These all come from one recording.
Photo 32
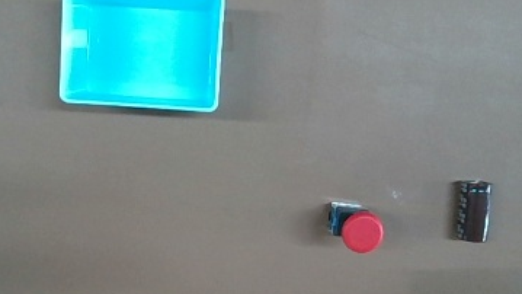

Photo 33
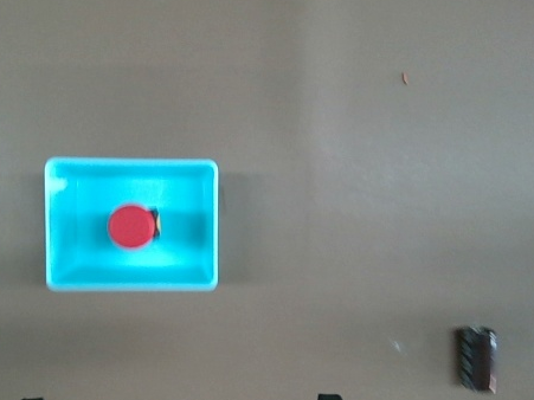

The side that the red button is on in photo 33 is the left.
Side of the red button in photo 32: right.
